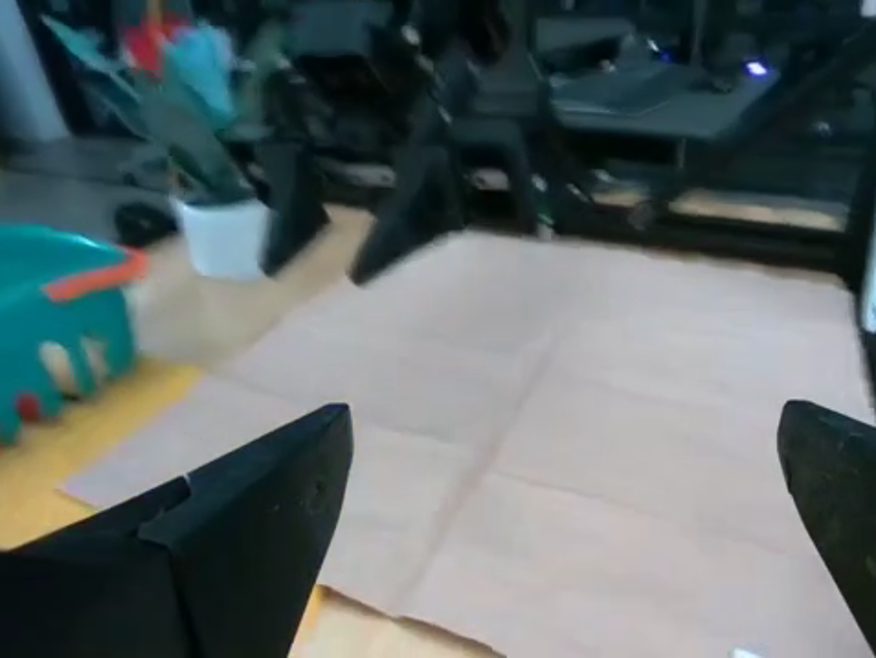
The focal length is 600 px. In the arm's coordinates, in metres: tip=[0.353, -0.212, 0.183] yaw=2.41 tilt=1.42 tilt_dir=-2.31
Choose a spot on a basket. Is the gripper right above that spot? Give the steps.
Basket: at (41, 306)
Where the gripper would land: below the image
Offset right in the image ≈ -0.292 m
Offset up in the image ≈ 0.246 m
Image right, in the arm's axes = (cos(yaw), sin(yaw)) = (cos(2.41), sin(2.41)) = (-0.744, 0.668)
Image up, in the arm's axes = (-sin(yaw), cos(yaw)) = (-0.668, -0.744)
Move = offset right * image right + offset up * image up = -0.292 * (-0.744, 0.668) + 0.246 * (-0.668, -0.744) = (0.053, -0.378) m
Goal = tip + move = (0.353, -0.212) + (0.053, -0.378) = (0.406, -0.590) m
Length of the move = sqrt(0.053^2 + (-0.378)^2) = 0.382 m
Lined up (within 0.02 m)? 0.382 >= 0.02, so no
